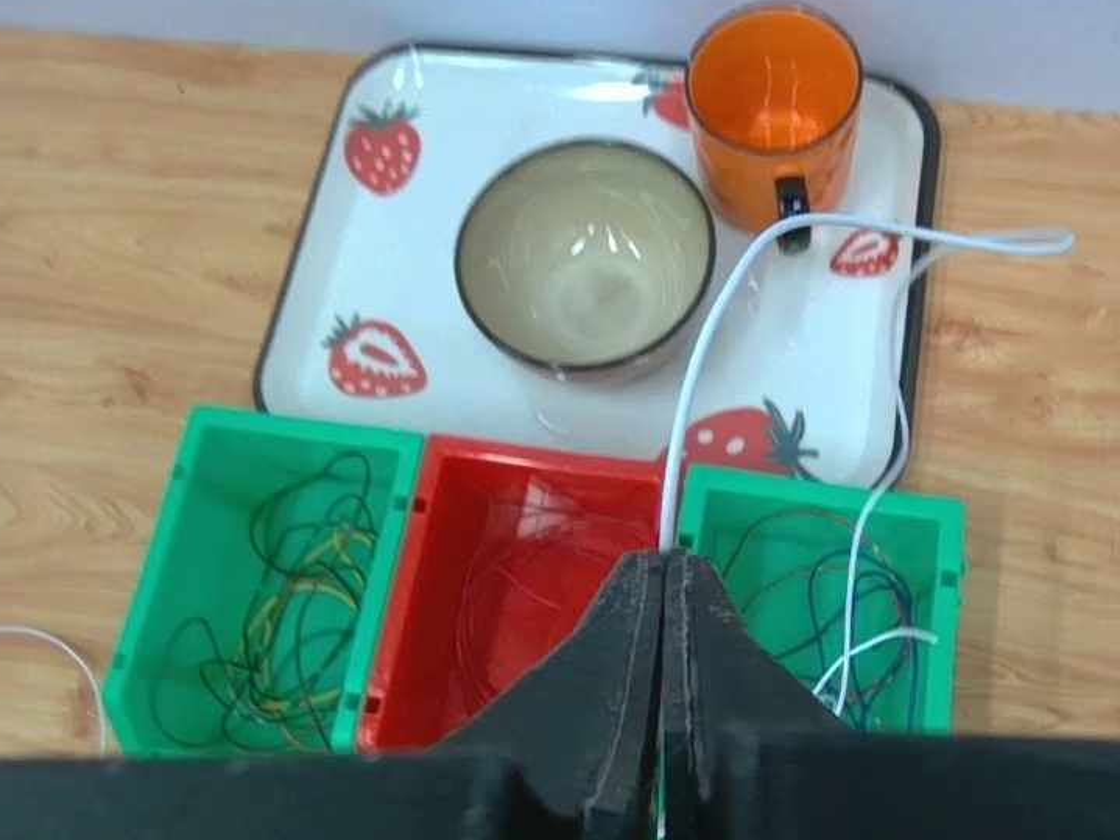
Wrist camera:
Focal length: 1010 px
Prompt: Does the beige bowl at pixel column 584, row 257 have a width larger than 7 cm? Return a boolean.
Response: true

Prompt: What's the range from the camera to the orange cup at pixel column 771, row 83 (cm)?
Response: 53.0 cm

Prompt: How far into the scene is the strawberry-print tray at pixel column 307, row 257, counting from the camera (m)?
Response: 0.577 m

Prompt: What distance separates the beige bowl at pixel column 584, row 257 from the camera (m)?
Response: 0.550 m

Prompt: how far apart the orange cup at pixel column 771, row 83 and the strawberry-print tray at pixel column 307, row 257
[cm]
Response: 27.9 cm

